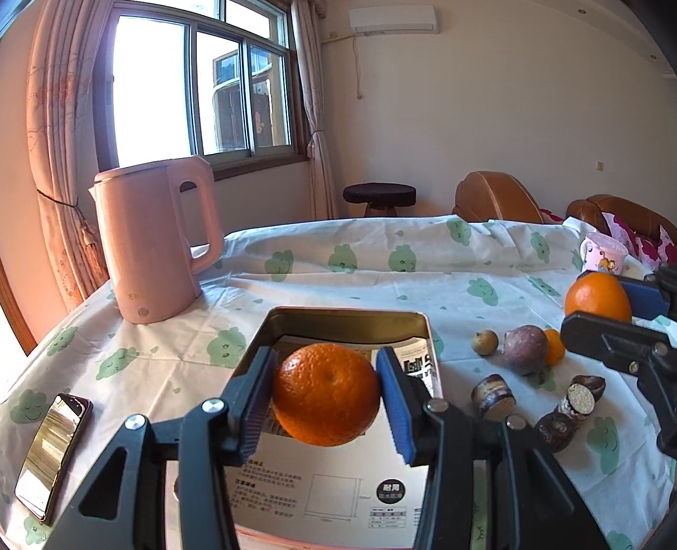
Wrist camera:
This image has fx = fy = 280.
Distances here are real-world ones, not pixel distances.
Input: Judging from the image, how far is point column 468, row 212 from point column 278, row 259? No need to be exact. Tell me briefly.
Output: approx 1.7m
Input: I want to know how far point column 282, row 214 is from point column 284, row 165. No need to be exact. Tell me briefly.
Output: Approximately 0.4m.
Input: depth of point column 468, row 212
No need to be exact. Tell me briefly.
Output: Depth: 1.7m.
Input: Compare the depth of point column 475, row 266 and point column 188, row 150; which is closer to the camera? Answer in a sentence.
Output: The closer one is point column 475, row 266.
